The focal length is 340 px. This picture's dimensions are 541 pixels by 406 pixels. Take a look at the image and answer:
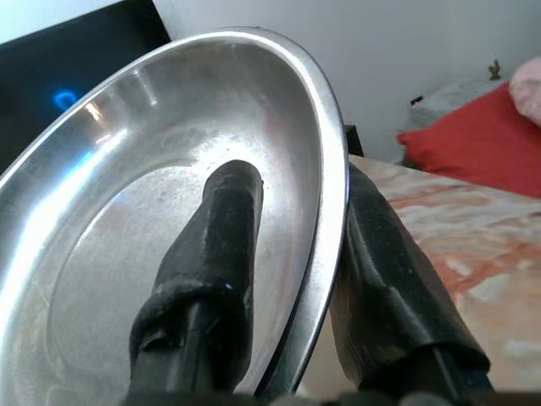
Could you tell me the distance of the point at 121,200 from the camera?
7.04 inches

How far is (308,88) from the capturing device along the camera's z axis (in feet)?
0.323

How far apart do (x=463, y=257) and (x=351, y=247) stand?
273 millimetres

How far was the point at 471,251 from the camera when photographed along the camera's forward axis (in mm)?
294

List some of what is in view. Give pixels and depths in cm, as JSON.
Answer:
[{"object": "steel plate", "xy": [152, 169], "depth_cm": 17.8}]

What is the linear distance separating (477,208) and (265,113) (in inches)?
11.48

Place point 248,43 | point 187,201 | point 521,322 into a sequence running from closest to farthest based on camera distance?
point 248,43
point 187,201
point 521,322

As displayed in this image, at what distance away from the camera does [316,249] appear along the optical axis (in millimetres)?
65

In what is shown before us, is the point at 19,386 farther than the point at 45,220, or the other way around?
the point at 45,220

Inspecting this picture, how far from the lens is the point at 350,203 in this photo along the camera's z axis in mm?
73

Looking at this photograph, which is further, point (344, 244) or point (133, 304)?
point (133, 304)

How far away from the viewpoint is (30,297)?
0.171 meters

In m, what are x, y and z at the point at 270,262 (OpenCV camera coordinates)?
(0.000, 0.019, 0.113)

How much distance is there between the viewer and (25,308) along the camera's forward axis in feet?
0.548

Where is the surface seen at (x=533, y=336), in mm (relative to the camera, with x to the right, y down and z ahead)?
(164, 83, 217)

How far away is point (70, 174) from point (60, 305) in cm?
7.8

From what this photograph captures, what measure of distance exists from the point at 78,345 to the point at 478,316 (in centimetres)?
24.6

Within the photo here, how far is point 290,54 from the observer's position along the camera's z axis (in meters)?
0.111
